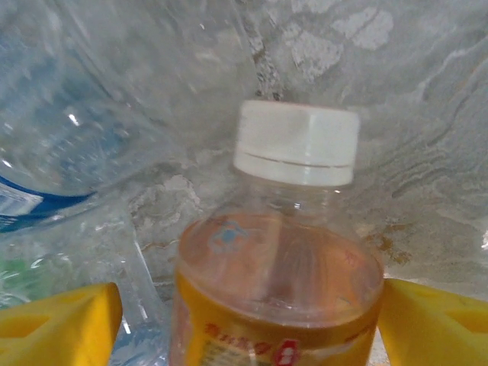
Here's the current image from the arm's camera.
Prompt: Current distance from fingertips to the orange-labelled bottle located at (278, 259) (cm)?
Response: 2.3

